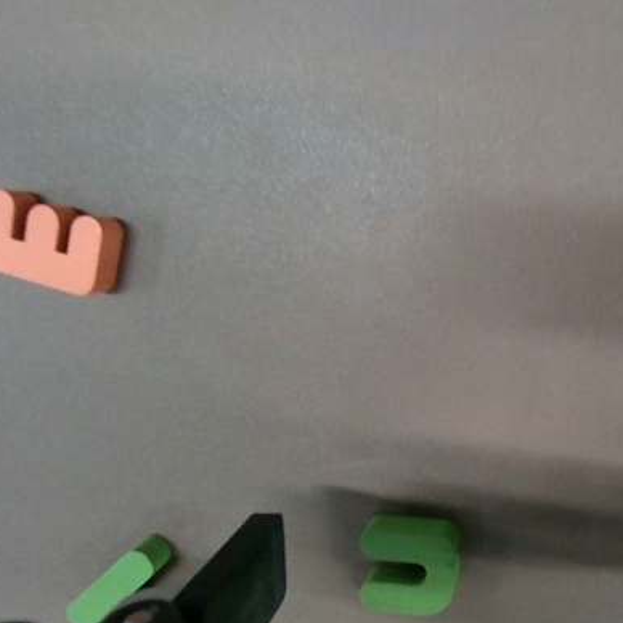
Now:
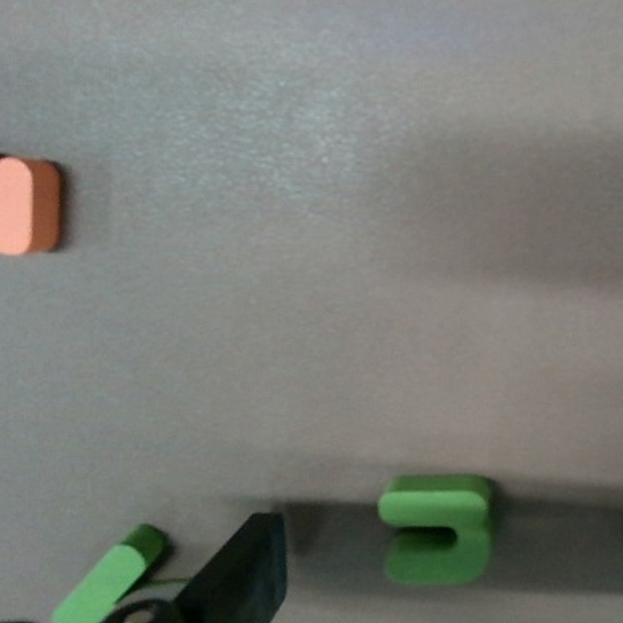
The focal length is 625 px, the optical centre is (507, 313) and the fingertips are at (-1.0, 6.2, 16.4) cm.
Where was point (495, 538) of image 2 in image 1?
[461, 577]
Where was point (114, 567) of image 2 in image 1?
[126, 570]
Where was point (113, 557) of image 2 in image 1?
[125, 561]
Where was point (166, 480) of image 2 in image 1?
[180, 497]
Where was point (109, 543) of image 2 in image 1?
[124, 549]
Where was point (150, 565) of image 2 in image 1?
[156, 571]
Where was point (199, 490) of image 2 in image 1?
[209, 507]
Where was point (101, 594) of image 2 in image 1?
[112, 593]
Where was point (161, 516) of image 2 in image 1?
[171, 528]
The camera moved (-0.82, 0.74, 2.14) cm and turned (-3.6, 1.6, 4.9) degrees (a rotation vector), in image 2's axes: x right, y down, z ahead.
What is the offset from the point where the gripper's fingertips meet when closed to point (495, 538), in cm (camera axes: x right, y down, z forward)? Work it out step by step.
In image 1: (461, 577)
Lens distortion: small
Corrected for the turn = (461, 577) rotated by (3.6, -1.6, -4.9) degrees = (465, 536)
Parallax in x = 465 - 495 = -30 px
Pixels from centre = 465 - 507 = -42 px
Depth = (focal length × move right - pixels from centre × move ahead) / parallax = (625 × (-0.82) - (-42) × 2.14) / (-30) = (-512.5 - (-89.88)) / (-30) = -422.62 / (-30) = 14.1 cm
Right of the camera = (x - centre x) × depth / focal length = (495 - 507) × 14.1 / 625 = -0.3 cm
Down from the camera = (y - centre y) × depth / focal length = (538 - 313) × 14.1 / 625 = 5.1 cm
From the fingertips = (right, down, depth) - fingertips = (-0.3, 5.1, 14.1) - (-1.0, 6.2, 16.4) = (0.7, -1.1, -2.3) cm
Would closing now pinch that exact spot? maybe
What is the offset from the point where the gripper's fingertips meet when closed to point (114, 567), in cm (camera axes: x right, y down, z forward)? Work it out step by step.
In image 1: (126, 570)
Lens distortion: small
Corrected for the turn = (126, 570) rotated by (3.6, -1.6, -4.9) degrees = (133, 561)
Parallax in x = 133 - 114 = 19 px
Pixels from centre = 133 - 507 = -374 px
Depth = (focal length × move right - pixels from centre × move ahead) / parallax = (625 × (-0.82) - (-374) × 2.14) / 19 = (-512.5 - (-800.36)) / 19 = 287.86 / 19 = 15.2 cm
Right of the camera ≈ -9.7 cm
Down from the camera ≈ 6.3 cm
From the fingertips = (right, down, depth) - fingertips = (-9.7, 6.3, 15.2) - (-1.0, 6.2, 16.4) = (-8.7, 0.1, -1.2) cm
Would closing now pinch that exact spot? no
